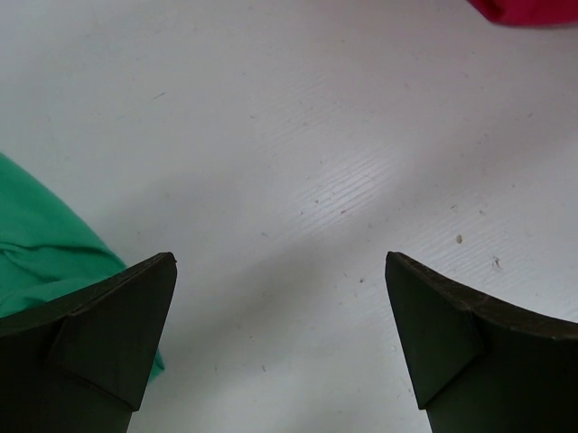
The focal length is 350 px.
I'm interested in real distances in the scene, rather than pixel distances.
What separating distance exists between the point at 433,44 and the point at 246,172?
0.579ft

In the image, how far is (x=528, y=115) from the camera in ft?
0.817

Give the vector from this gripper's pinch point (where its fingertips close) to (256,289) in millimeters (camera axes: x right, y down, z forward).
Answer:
(-18, 29, 88)

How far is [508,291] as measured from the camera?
221 mm

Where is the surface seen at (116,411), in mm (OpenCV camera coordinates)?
(-51, 55, 102)

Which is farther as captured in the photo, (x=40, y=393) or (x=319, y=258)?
(x=319, y=258)

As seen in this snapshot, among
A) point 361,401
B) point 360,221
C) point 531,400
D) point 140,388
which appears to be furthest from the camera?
point 360,221

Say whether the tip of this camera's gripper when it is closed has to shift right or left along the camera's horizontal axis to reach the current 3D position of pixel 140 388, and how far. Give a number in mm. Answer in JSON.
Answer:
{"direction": "left", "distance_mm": 45}

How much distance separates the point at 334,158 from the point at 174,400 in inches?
7.67

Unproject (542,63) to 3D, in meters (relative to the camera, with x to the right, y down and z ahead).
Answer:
(0.185, -0.117, 0.258)

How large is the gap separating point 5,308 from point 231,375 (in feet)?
0.452

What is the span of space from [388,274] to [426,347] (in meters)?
0.043

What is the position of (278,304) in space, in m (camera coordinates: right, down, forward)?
(-0.009, 0.055, 0.234)

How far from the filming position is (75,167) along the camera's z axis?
277 millimetres

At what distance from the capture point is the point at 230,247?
24.7cm

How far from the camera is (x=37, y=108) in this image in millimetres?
295

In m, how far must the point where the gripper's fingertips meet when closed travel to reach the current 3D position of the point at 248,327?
0.100

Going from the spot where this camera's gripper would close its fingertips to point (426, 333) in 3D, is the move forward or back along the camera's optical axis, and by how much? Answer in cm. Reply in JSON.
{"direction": "back", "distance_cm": 4.5}

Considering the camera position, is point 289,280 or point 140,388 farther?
point 289,280

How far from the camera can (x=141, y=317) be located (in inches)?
4.68

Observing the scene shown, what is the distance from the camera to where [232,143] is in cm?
26.7

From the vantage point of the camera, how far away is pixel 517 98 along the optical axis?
0.830ft

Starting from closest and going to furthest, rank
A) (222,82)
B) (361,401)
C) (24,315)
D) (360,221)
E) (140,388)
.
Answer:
(24,315)
(140,388)
(361,401)
(360,221)
(222,82)

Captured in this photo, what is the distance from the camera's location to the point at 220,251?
0.247 m

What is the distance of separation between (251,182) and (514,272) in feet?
0.607

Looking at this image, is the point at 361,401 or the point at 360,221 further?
the point at 360,221

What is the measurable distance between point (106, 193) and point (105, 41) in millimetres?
144
